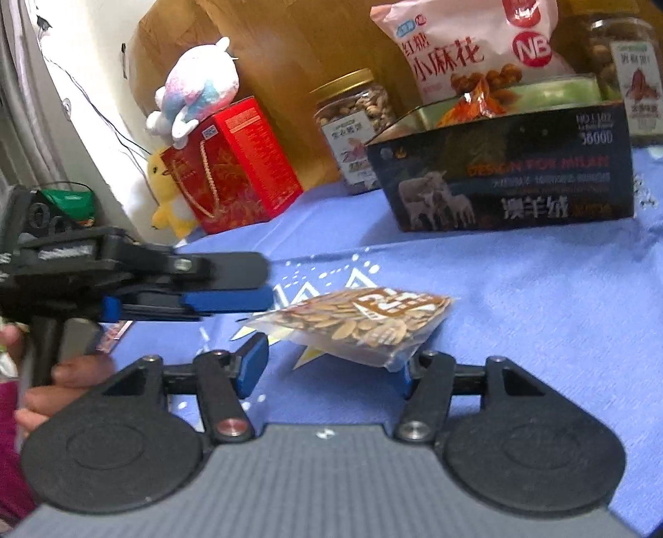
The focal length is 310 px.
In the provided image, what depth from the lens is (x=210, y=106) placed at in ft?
1.367

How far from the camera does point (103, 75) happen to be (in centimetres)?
61.5

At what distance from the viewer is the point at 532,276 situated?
147mm

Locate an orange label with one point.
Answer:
(422, 303)

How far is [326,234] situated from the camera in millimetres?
330

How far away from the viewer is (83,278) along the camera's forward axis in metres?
0.104

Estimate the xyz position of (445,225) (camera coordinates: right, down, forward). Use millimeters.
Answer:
(98, -31, 234)

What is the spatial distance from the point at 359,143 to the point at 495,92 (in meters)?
0.184

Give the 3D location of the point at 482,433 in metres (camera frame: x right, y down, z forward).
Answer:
(0.032, 0.034, 0.049)

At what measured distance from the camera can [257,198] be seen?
0.476 m

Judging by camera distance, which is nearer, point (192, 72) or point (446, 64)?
point (446, 64)

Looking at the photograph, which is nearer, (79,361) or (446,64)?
(79,361)

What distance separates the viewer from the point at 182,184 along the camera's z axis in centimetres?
52.7

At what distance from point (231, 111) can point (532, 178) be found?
1.403ft

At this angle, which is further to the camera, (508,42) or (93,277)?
(508,42)

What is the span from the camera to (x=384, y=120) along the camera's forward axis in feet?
1.157

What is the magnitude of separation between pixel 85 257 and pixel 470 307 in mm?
191

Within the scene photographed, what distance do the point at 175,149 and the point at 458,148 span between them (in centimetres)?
49.1
